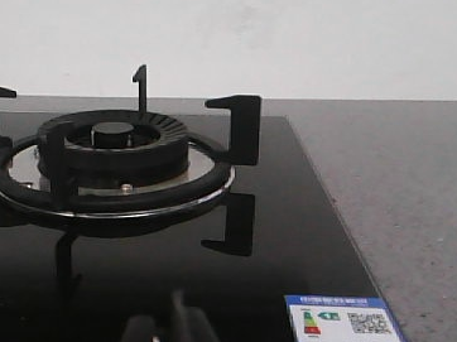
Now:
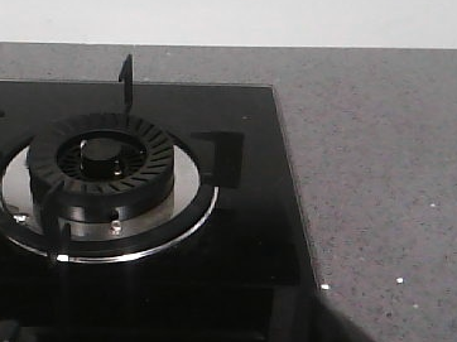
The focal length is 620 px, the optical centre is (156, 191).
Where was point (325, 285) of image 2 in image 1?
[357, 241]
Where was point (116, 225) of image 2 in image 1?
[127, 188]
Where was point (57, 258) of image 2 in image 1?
[62, 214]
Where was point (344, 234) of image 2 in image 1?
[372, 207]
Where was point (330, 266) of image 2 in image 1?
[361, 230]
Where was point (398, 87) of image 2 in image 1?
[414, 122]
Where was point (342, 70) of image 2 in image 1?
[356, 111]
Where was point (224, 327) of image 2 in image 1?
[245, 263]
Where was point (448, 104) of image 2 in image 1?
out of view
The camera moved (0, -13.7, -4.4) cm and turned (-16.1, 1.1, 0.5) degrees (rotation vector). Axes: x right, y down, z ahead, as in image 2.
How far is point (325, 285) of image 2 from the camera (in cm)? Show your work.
Match in image 1: (357, 241)
Lens distortion: small
Corrected for the turn = (357, 241) rotated by (16.1, -1.1, -0.5) degrees = (347, 63)
Parallax in y = 63 - 285 = -222 px
Pixels from centre = 63 - 191 = -128 px
Depth = (focal length · move down - pixels from centre · move ahead) / parallax = (620 · (-13.7) - (-128) · (-4.4)) / (-222) = (-8494 - 563.2) / (-222) = -9057.2 / (-222) = 40.8 cm
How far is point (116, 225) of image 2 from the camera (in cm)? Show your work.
Match in image 1: (127, 188)
Lens distortion: small
Corrected for the turn = (127, 188) rotated by (16.1, -1.1, -0.5) degrees = (113, 9)
Parallax in y = 9 - 225 = -216 px
Pixels from centre = 9 - 191 = -182 px
Depth = (focal length · move down - pixels from centre · move ahead) / parallax = (620 · (-13.7) - (-182) · (-4.4)) / (-216) = (-8494 - 800.8) / (-216) = -9294.8 / (-216) = 43.0 cm
